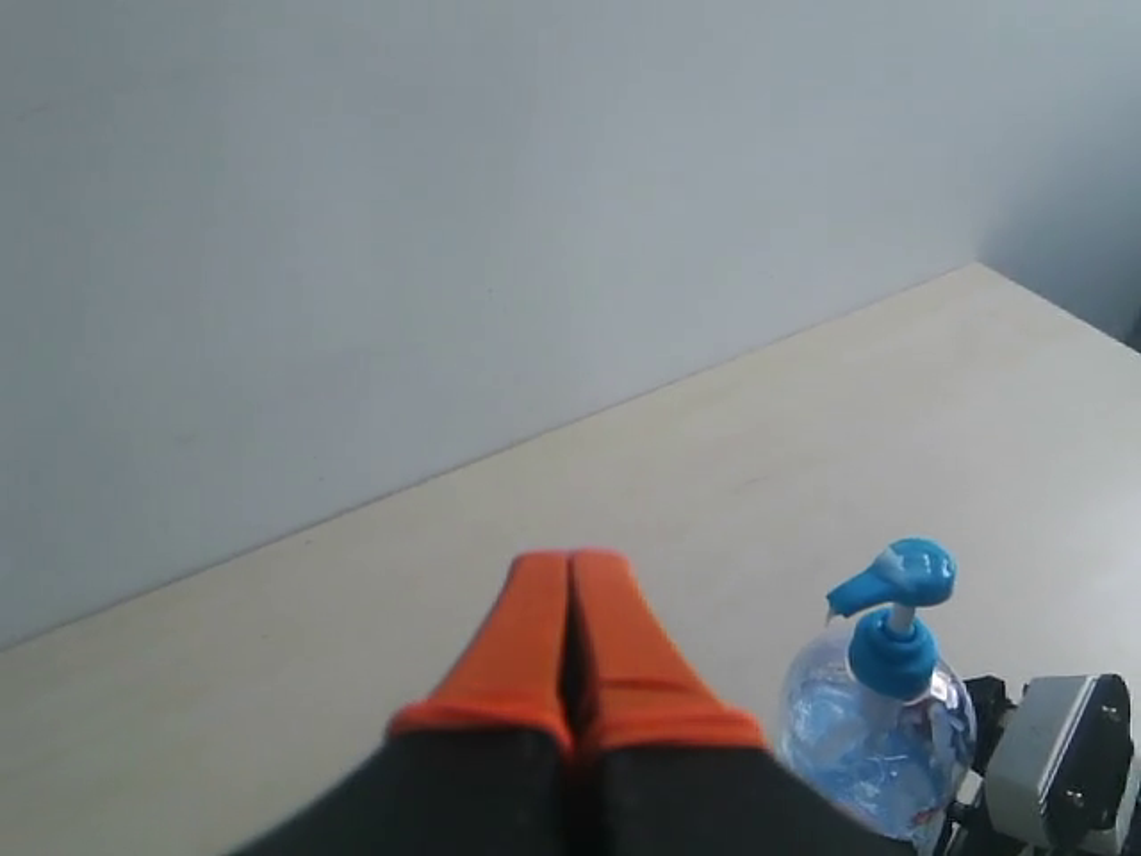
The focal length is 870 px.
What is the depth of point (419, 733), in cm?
7.4
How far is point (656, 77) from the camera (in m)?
0.640
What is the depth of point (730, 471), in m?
0.773
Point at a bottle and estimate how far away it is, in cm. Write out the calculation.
Position in the image: (878, 732)
Edge pixels: (807, 646), (974, 718)
Size in pixels = √((974 − 807)² + (718 − 646)²) = 182 px
True size ≈ 8.6 cm
Distance from the camera = focal length × true size ÷ size in pixels = 870 × 8.6 ÷ 182 = 41.1 cm
